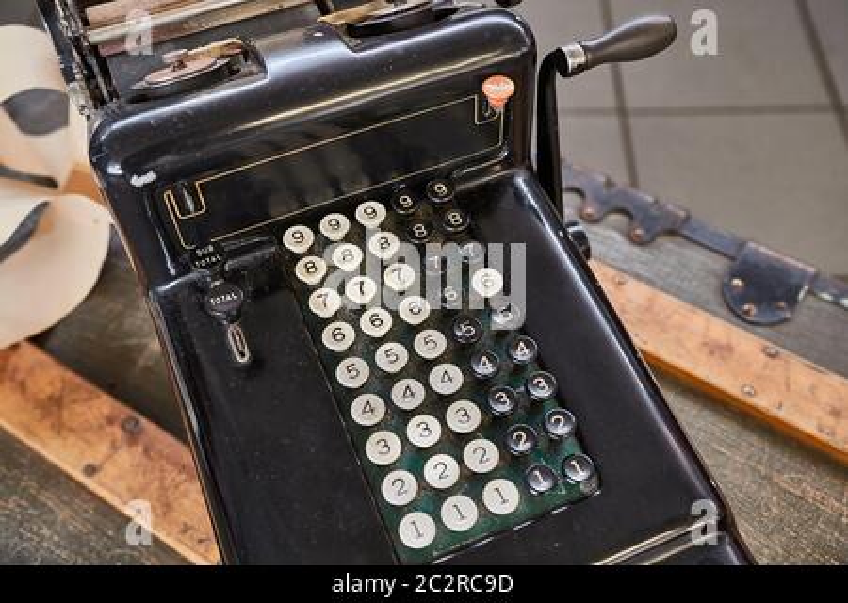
how far away is the metal lever from the camera in this shot
Tell me briefly.
Answer: The distance from the camera to the metal lever is 73.8 cm.
